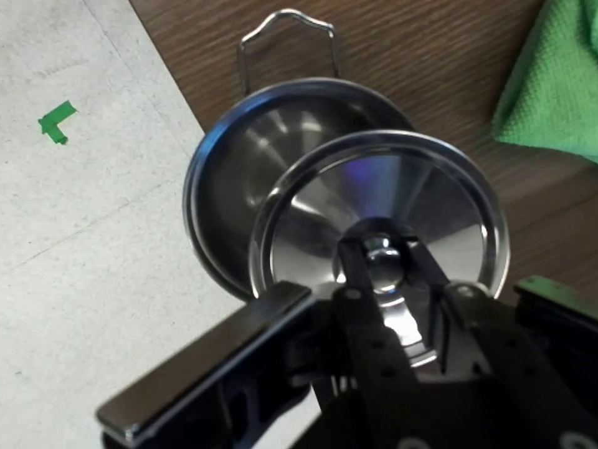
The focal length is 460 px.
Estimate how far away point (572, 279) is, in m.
0.248
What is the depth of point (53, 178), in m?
0.849
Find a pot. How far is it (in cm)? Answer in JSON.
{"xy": [306, 111], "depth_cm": 18.3}
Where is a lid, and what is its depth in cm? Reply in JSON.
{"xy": [395, 175], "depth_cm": 16.6}
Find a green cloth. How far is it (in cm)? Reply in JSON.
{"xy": [569, 110], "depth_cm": 18.2}
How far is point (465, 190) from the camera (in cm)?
17.2
